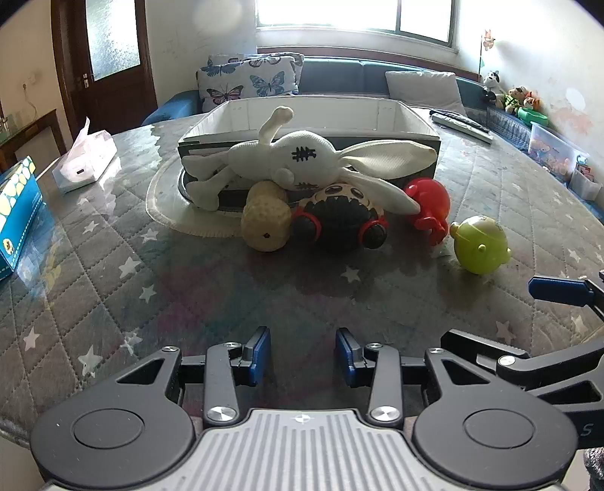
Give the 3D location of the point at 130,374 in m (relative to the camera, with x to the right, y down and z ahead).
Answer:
(-0.056, 0.035, 0.073)

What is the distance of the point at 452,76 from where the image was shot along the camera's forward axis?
154.2 cm

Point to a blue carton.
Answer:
[16, 211]

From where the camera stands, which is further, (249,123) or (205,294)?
(249,123)

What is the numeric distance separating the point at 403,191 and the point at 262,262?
0.415 feet

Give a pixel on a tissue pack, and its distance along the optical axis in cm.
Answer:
(85, 159), 32.1 cm

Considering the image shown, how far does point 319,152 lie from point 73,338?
0.809ft

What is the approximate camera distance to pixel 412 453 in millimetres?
47

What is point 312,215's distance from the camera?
7.86 inches

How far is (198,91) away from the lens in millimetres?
1456

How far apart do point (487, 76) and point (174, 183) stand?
267.0 centimetres

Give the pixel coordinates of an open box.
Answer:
(310, 113)

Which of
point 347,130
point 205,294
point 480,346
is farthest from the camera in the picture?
point 347,130

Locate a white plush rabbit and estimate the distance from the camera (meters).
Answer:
(302, 162), 0.204 meters

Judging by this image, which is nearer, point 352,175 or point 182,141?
point 352,175

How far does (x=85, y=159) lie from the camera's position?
1.053ft

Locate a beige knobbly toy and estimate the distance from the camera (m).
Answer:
[266, 215], 0.200 m

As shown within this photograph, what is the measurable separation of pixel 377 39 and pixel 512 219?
8.775 ft

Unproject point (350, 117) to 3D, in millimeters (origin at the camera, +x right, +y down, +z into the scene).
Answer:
(74, -238, 398)

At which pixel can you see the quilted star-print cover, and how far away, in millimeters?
[113,302], 191 millimeters

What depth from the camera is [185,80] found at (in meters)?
1.534

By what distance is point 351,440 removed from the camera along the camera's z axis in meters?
0.053

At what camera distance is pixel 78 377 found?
14.3 cm
